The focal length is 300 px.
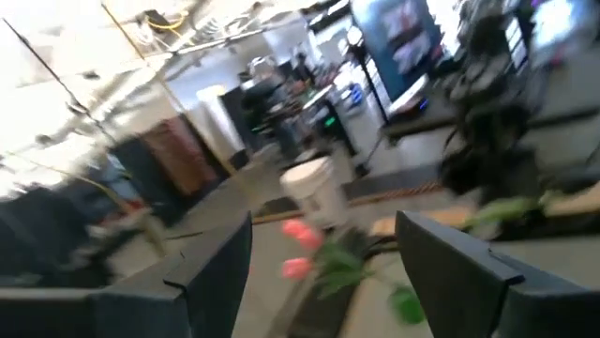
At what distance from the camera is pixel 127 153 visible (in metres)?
4.726

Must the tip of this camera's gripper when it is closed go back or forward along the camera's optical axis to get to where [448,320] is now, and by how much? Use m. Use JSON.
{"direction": "back", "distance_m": 0.031}

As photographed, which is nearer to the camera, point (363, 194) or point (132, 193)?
point (132, 193)

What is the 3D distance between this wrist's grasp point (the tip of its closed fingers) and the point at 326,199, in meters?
2.754

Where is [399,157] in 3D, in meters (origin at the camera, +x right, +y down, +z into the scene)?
(1.166, -0.177, 3.628)

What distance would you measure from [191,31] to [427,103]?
4.831 metres

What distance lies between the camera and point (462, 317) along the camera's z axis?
72 mm

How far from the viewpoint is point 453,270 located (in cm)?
7.5

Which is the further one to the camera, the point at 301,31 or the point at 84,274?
the point at 301,31

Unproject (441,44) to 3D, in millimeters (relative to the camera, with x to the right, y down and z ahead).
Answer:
(733, -672, 1592)

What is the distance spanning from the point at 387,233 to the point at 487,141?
1.911 ft

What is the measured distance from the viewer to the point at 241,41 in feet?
17.612

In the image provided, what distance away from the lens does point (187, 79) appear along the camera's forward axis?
5421 mm

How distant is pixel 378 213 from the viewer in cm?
275.3

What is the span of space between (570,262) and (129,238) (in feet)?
8.919

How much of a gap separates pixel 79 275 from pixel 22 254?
39.3cm

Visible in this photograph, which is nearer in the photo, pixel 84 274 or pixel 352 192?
pixel 84 274

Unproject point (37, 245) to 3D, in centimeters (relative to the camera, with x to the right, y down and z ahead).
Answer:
(-198.3, 54.8, 224.6)

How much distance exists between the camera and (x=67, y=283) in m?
2.329

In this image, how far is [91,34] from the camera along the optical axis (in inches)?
145.96

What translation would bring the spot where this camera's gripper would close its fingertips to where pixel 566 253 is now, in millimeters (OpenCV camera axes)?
(529, 148, 503)

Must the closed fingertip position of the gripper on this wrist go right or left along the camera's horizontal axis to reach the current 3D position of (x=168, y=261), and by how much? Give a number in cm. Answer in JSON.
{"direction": "left", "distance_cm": 3.9}

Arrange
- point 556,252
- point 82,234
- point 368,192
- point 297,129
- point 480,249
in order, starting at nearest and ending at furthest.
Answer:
point 480,249 < point 556,252 < point 82,234 < point 368,192 < point 297,129

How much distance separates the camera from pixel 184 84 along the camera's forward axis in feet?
17.735

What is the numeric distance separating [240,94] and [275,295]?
4188 millimetres

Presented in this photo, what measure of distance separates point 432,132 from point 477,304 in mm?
1303

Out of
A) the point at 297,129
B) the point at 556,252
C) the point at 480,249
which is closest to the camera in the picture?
the point at 480,249
